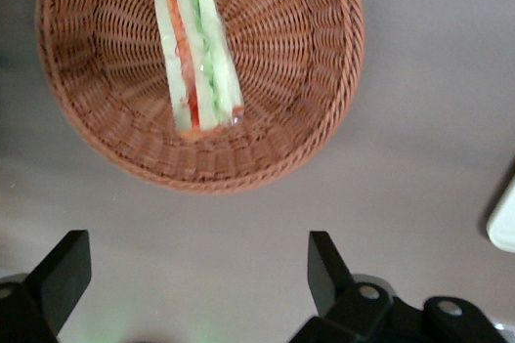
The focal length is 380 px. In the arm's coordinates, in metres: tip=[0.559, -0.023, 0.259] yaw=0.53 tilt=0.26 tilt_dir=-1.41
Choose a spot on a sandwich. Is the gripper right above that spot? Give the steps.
Sandwich: at (197, 52)
Going straight down, the gripper lands at: (230, 112)
Error right in the image ≈ -0.027 m
Error up in the image ≈ 0.040 m
Image right, in the arm's axes = (cos(yaw), sin(yaw)) = (cos(0.53), sin(0.53)) = (0.863, 0.506)
Image up, in the arm's axes = (-sin(yaw), cos(yaw)) = (-0.506, 0.863)
Move = error right × image right + error up × image up = -0.027 × (0.863, 0.506) + 0.040 × (-0.506, 0.863) = (-0.044, 0.021) m
Goal = tip + move = (0.559, -0.023) + (-0.044, 0.021) = (0.515, -0.002) m
Distance to move = √((-0.044)² + 0.021²) = 0.049 m
Lined up (within 0.02 m)? 0.049 ≥ 0.02, so no
